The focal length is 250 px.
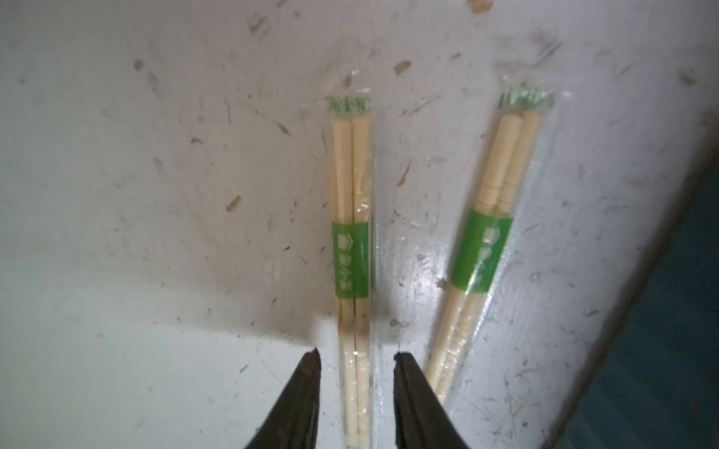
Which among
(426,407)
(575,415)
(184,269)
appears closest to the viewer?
(426,407)

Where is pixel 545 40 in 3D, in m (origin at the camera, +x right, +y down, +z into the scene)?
(0.050, -0.046, 0.068)

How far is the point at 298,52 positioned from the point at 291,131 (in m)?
0.019

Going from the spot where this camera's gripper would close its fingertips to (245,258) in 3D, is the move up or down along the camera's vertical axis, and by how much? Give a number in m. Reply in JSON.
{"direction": "up", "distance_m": 0.039}

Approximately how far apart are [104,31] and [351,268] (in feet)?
0.299

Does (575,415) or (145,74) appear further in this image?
(575,415)

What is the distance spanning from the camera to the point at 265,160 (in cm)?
7.8

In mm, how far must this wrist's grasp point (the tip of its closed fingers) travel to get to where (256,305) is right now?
45

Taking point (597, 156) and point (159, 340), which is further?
point (159, 340)

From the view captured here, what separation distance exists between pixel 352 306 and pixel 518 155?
0.236 ft

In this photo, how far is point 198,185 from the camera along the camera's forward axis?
0.080 meters

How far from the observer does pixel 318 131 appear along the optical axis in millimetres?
75

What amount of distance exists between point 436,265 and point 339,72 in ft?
0.221

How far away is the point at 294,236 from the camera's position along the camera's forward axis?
0.087 m

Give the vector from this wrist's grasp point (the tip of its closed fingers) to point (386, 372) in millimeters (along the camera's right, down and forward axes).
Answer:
(12, 11, 15)

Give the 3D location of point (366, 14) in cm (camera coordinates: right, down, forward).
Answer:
(0.2, -5.1, 6.5)

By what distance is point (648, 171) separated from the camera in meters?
0.081

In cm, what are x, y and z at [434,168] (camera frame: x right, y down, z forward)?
(2.4, -1.6, 7.9)

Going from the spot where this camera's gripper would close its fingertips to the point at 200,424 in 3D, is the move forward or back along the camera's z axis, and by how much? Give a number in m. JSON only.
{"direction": "forward", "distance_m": 0.025}

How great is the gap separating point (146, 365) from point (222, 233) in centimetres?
7.1

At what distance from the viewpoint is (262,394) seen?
0.114 m

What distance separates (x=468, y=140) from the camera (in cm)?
7.7

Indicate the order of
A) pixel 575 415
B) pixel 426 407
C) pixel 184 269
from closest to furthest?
pixel 426 407
pixel 184 269
pixel 575 415

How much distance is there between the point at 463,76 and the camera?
0.070 m

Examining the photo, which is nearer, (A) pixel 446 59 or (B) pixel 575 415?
(A) pixel 446 59

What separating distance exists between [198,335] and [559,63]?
0.493 ft

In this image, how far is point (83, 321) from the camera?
0.319ft
